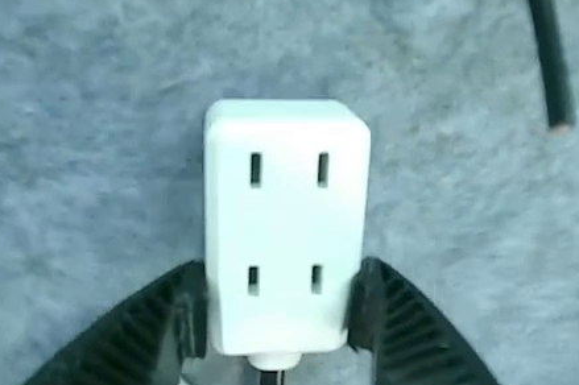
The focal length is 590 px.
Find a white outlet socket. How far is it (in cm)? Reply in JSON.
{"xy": [286, 227], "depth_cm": 10.9}
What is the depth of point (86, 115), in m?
0.118
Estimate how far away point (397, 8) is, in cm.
11.9
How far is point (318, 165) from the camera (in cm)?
10.7
